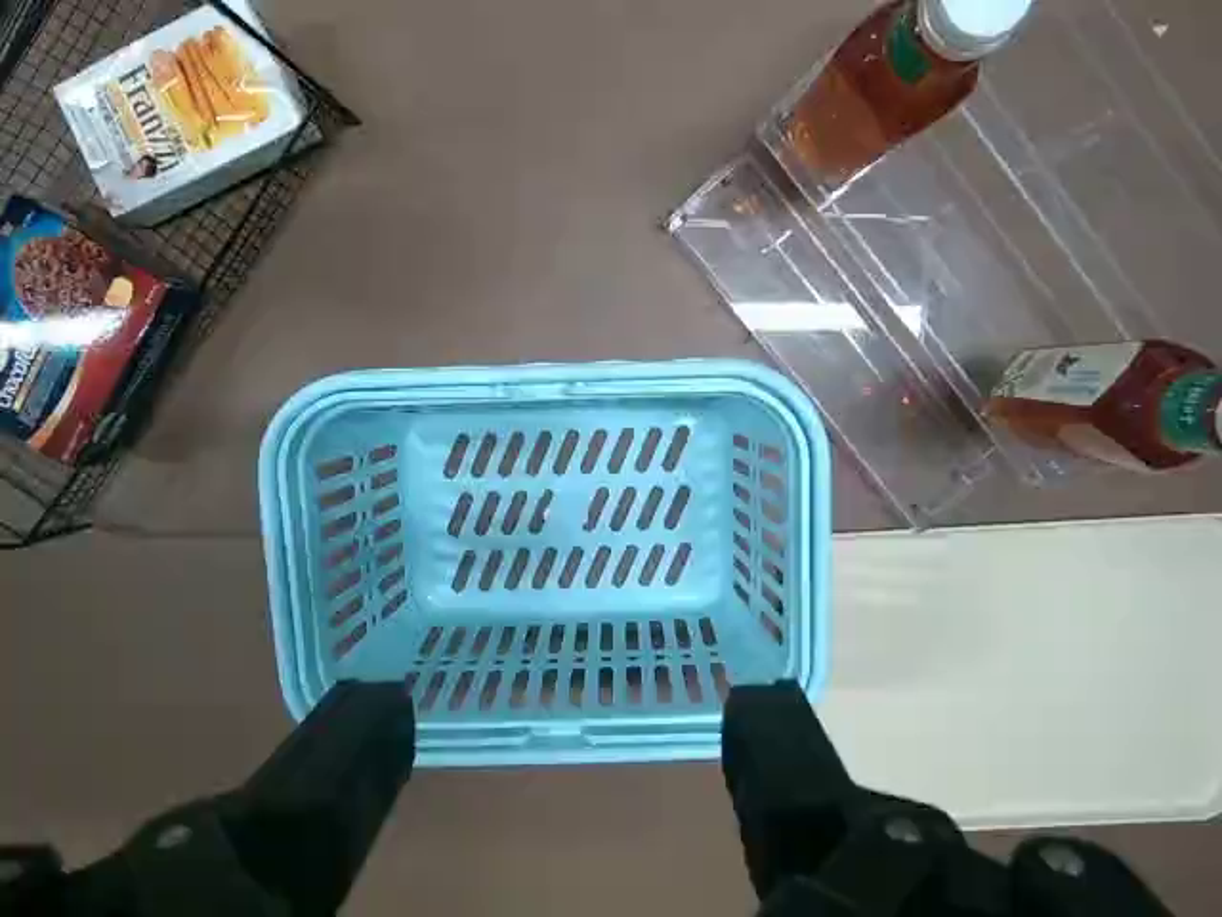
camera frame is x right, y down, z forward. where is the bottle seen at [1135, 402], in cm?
26.3, -3.3, 37.2
